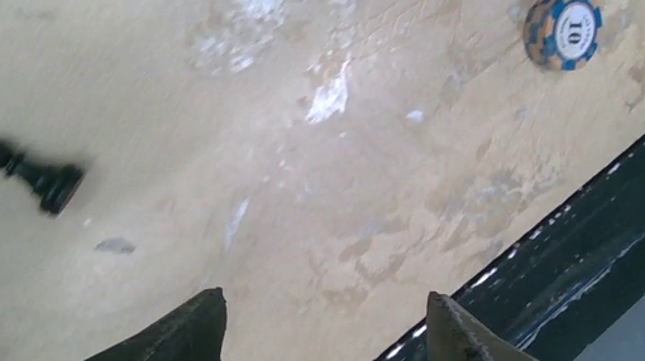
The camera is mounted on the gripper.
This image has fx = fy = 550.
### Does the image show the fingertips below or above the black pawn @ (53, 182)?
Below

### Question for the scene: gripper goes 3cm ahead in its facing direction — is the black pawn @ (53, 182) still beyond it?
Yes

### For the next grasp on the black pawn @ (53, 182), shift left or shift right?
Left

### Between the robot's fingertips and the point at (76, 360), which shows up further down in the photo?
The point at (76, 360)

